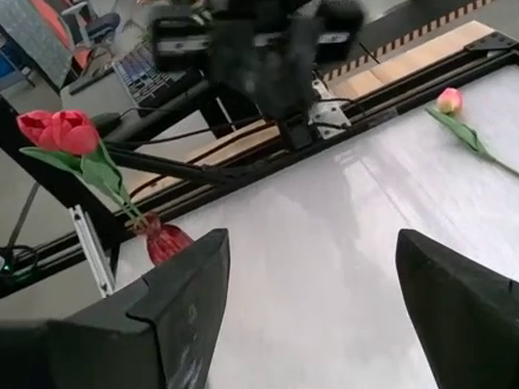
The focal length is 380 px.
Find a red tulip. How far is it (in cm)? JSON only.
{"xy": [76, 134], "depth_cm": 30.2}
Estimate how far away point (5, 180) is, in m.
3.508
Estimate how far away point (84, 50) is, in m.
3.955
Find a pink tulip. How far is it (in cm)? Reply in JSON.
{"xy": [448, 101], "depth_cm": 56.9}
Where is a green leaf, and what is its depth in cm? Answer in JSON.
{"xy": [459, 128], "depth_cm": 53.6}
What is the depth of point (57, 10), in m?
4.073
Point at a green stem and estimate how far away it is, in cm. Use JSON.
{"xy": [517, 174], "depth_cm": 47.4}
